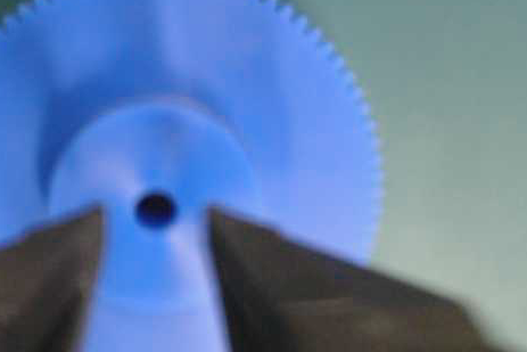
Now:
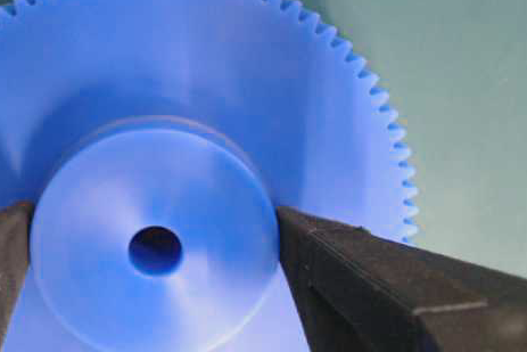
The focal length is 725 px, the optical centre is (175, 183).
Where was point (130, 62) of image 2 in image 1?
[120, 52]
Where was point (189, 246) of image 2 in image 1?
[185, 204]
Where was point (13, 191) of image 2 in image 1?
[31, 172]
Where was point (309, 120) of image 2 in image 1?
[278, 89]
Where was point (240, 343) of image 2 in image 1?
hidden
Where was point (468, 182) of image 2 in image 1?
[430, 136]
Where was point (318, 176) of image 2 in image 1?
[291, 137]
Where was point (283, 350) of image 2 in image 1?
hidden
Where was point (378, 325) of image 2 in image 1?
on the gripper
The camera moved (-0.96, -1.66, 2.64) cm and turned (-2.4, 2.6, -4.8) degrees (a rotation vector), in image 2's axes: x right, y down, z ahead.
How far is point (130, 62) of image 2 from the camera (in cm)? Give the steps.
Same point in image 1: (120, 52)
Lens distortion: small
With the camera's turn undone = (120, 52) rotated by (2.4, -2.6, 4.8) degrees = (99, 14)
Parallax in y = 14 - 62 = -48 px
Pixels from centre = 14 - 183 = -169 px
Depth = (focal length * move down - pixels from centre * move ahead) / parallax = (725 * (-1.66) - (-169) * 2.64) / (-48) = (-1203.5 - (-446.16)) / (-48) = -757.34 / (-48) = 15.8 cm
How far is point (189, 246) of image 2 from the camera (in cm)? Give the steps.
Same point in image 1: (185, 204)
Lens distortion: small
With the camera's turn undone = (185, 204) rotated by (2.4, -2.6, 4.8) degrees = (152, 173)
Parallax in y = 173 - 246 = -73 px
Pixels from centre = 173 - 183 = -10 px
Depth = (focal length * move down - pixels from centre * move ahead) / parallax = (725 * (-1.66) - (-10) * 2.64) / (-73) = (-1203.5 - (-26.4)) / (-73) = -1177.1 / (-73) = 16.1 cm
